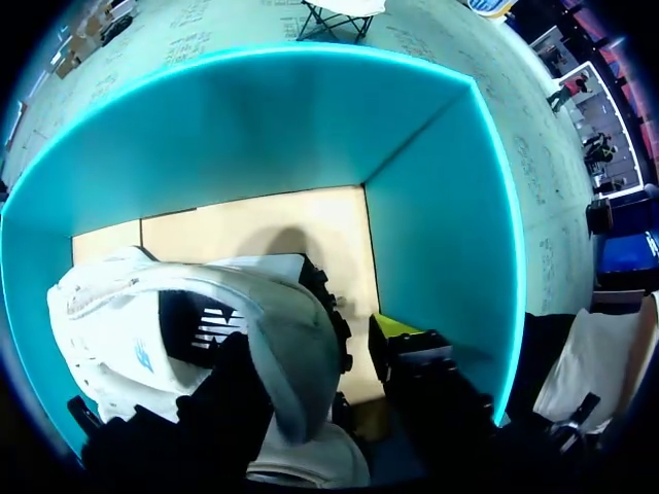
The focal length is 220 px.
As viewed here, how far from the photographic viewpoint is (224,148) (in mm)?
86

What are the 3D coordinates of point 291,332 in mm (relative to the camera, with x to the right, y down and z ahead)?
(-16, 36, 75)

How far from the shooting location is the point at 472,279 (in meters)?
0.078

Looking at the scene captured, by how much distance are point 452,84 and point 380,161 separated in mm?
78

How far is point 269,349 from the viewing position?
64 millimetres

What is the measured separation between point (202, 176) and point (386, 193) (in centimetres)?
12.0

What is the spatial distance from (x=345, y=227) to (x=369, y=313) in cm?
7.7

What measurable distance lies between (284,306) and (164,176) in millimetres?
97

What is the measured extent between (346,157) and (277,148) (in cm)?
4.4

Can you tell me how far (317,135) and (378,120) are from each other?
2.9cm

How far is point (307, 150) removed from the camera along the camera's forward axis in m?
0.107

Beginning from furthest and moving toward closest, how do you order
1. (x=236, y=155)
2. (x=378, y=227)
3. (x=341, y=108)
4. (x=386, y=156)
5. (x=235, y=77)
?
(x=378, y=227) > (x=386, y=156) > (x=236, y=155) > (x=341, y=108) > (x=235, y=77)

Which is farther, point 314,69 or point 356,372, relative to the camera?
point 356,372

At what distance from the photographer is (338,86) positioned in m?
0.062

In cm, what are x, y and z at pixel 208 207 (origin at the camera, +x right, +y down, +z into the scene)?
(-10.3, -2.4, 15.7)

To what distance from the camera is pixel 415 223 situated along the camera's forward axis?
118 mm

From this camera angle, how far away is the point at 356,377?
0.173 metres

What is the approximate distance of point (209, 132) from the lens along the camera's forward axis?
0.071 metres

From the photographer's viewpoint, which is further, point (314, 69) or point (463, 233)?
point (463, 233)

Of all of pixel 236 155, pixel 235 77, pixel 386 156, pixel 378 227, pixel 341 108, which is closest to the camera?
pixel 235 77

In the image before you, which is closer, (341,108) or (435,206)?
(341,108)

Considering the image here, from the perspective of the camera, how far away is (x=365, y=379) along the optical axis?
0.175 metres

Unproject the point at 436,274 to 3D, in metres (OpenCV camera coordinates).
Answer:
(0.053, 0.019, 0.104)
